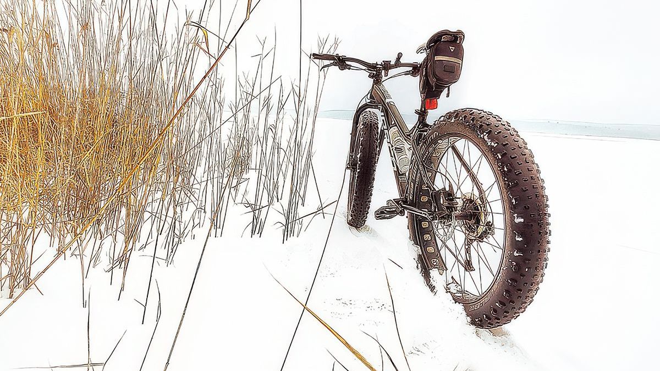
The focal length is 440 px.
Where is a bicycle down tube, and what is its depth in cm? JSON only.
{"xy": [394, 135], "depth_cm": 186.9}
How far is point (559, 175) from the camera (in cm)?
212.3
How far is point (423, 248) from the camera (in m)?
1.730
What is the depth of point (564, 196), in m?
2.014
